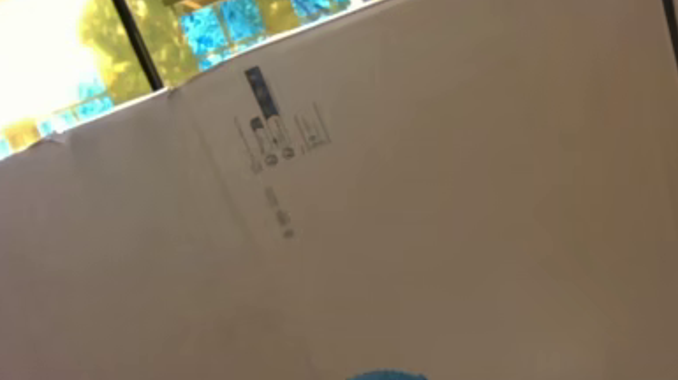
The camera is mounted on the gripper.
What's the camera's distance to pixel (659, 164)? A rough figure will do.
0.79 m

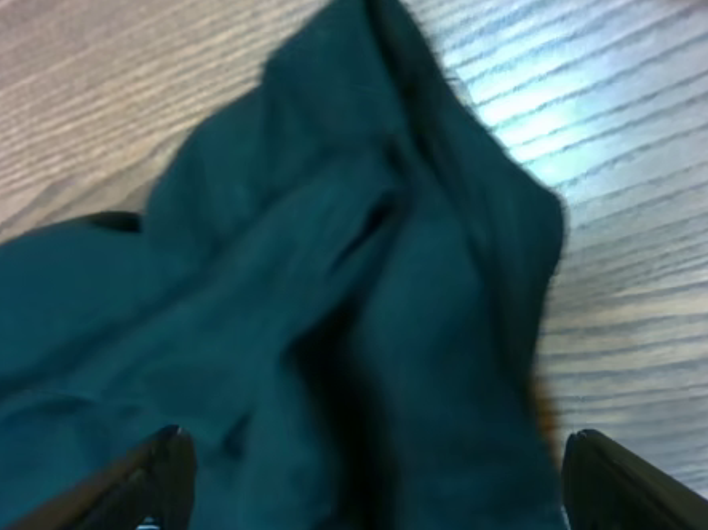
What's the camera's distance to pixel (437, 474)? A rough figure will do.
0.21 m

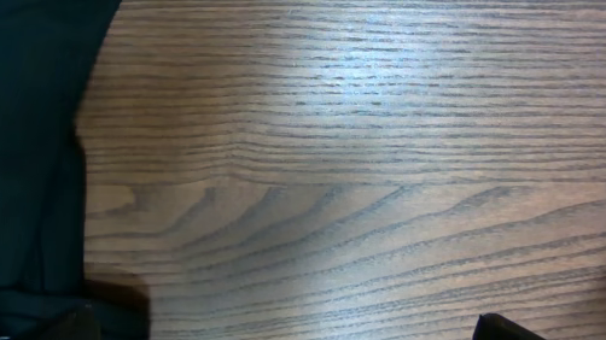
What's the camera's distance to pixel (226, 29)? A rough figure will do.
0.18 m

